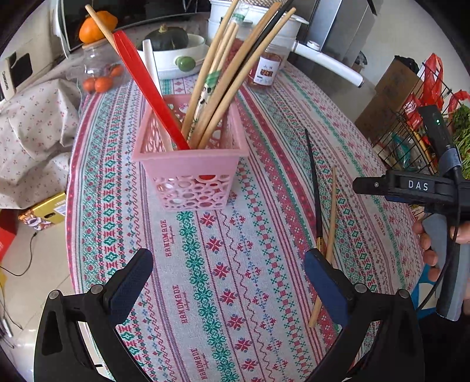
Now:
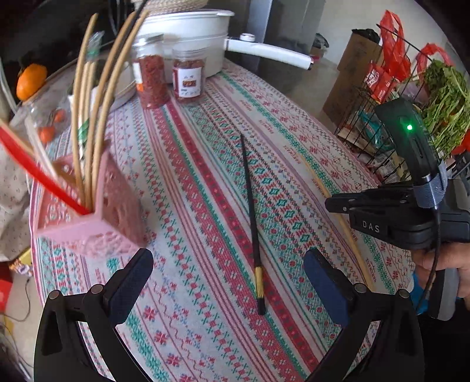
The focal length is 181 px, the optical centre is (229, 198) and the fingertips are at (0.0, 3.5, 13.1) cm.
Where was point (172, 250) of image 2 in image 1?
[252, 211]
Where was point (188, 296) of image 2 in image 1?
[262, 255]
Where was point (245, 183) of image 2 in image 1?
[310, 169]
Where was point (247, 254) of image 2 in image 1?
[312, 225]
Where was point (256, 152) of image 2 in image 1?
[317, 146]
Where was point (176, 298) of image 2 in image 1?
[251, 256]
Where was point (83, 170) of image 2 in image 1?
[199, 113]
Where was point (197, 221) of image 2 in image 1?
[274, 190]
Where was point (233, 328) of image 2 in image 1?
[296, 290]
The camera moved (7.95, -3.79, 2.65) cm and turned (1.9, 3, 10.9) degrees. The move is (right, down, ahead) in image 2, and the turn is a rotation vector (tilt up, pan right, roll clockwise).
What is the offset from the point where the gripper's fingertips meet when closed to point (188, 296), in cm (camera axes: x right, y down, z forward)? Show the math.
In image 1: (262, 255)
Lens distortion: too large to triangulate
Depth ≈ 16.0 cm
Right of the camera ≈ -4.1 cm
Down from the camera ≈ 9.9 cm
Offset = (right, down, depth) - fingertips = (-4.1, 9.9, 16.0) - (0.0, 3.5, 13.1) = (-4.1, 6.4, 2.9) cm
Between the fingers? no
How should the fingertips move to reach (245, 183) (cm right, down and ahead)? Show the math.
In image 1: (310, 169)
Lens distortion: too large to triangulate
Depth ≈ 23.3 cm
Right of the camera = (x - centre x) * depth / focal length = (245 - 229) * 23.3 / 181 = 2.1 cm
Down from the camera = (y - centre y) * depth / focal length = (183 - 198) * 23.3 / 181 = -1.9 cm
Offset = (right, down, depth) - fingertips = (2.1, -1.9, 23.3) - (0.0, 3.5, 13.1) = (2.1, -5.4, 10.2) cm
Between the fingers? no
